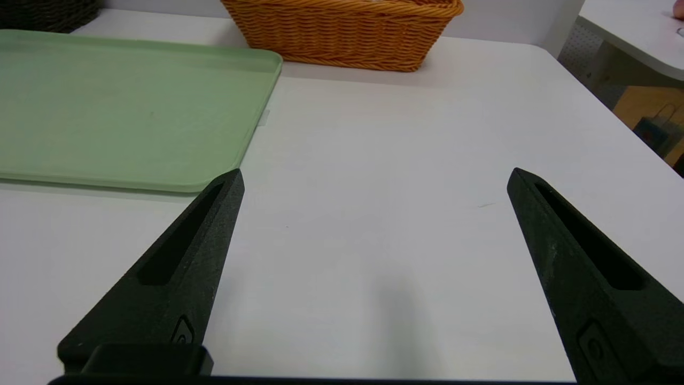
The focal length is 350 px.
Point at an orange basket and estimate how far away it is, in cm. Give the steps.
Location: (359, 33)
Edges: (244, 35), (439, 35)
Apparent span = 439 − 244 = 195 px
Real span ≈ 23.8 cm
Distance from the camera = focal length × real span ÷ apparent span = 350 × 23.8 ÷ 195 = 42.7 cm
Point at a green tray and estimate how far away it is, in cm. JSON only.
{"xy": [131, 113], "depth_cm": 33.2}
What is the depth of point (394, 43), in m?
0.42
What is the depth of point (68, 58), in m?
0.41
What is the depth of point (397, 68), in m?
0.45
